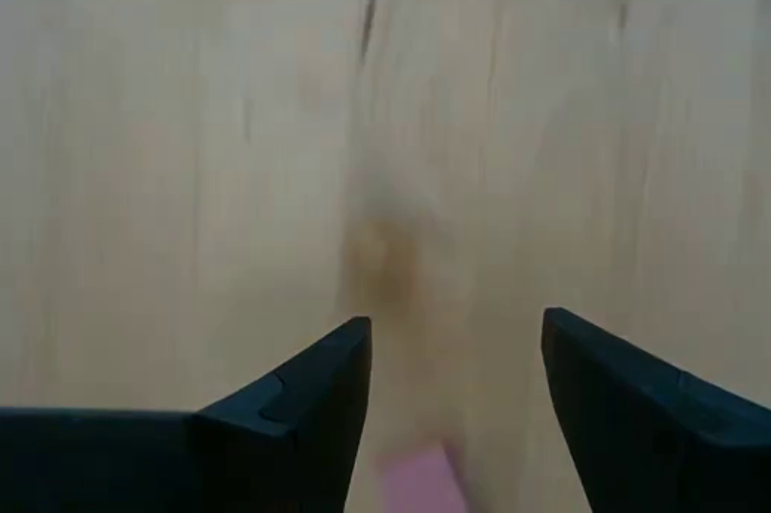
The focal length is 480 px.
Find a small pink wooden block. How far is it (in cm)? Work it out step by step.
Location: (416, 476)
Opposite edges: (381, 479), (459, 479)
Span in the image = 459 - 381 = 78 px
Physical span: about 2.7 cm
Depth = focal length * physical span / span in the image = 480 * 2.7 / 78 = 16.6 cm
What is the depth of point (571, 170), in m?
0.168
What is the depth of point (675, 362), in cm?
17.2
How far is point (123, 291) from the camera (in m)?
0.158
